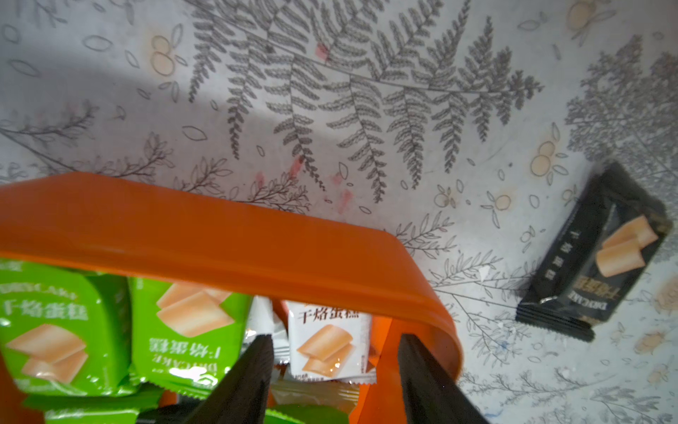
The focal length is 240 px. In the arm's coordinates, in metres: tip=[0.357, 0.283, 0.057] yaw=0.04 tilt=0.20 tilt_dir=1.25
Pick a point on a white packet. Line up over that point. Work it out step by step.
White packet: at (328, 331)
Spot straight below the gripper: (333, 305)
Gap right in the image ≈ -0.003 m
Gap up in the image ≈ -0.015 m
Image right, in the arm's axes = (cos(yaw), sin(yaw)) = (cos(0.04), sin(0.04)) = (0.999, 0.040)
Image up, in the arm's axes = (-sin(yaw), cos(yaw)) = (-0.040, 0.999)
Move = gap right × image right + gap up × image up = -0.003 × (0.999, 0.040) + (-0.015) × (-0.040, 0.999) = (-0.002, -0.015) m
New position = tip + move = (0.357, 0.283) + (-0.002, -0.015) = (0.355, 0.268) m
Length of the move = √((-0.002)² + (-0.015)²) = 0.015 m
Lined up before moving (within 0.02 m)? 0.015 < 0.02, so yes
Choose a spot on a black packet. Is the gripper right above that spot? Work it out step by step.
Black packet: at (604, 248)
Spot straight below the gripper: (333, 305)
Gap right in the image ≈ 0.138 m
Gap up in the image ≈ 0.026 m
Image right, in the arm's axes = (cos(yaw), sin(yaw)) = (cos(0.04), sin(0.04)) = (0.999, 0.040)
Image up, in the arm's axes = (-sin(yaw), cos(yaw)) = (-0.040, 0.999)
Move = gap right × image right + gap up × image up = 0.138 × (0.999, 0.040) + 0.026 × (-0.040, 0.999) = (0.137, 0.031) m
New position = tip + move = (0.357, 0.283) + (0.137, 0.031) = (0.494, 0.314) m
Length of the move = √(0.137² + 0.031²) = 0.140 m
Lined up (within 0.02 m)? 0.140 ≥ 0.02, so no
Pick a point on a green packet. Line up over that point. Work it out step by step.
Green packet: at (64, 310)
Spot straight below the gripper: (333, 305)
Gap right in the image ≈ -0.107 m
Gap up in the image ≈ 0.014 m (measured parallel to the ground, though from here the point appears below the landing spot)
Image right, in the arm's axes = (cos(yaw), sin(yaw)) = (cos(0.04), sin(0.04)) = (0.999, 0.040)
Image up, in the arm's axes = (-sin(yaw), cos(yaw)) = (-0.040, 0.999)
Move = gap right × image right + gap up × image up = -0.107 × (0.999, 0.040) + 0.014 × (-0.040, 0.999) = (-0.107, 0.010) m
New position = tip + move = (0.357, 0.283) + (-0.107, 0.010) = (0.250, 0.293) m
Length of the move = √((-0.107)² + 0.010²) = 0.107 m
Lined up before moving (within 0.02 m)? 0.107 ≥ 0.02, so no
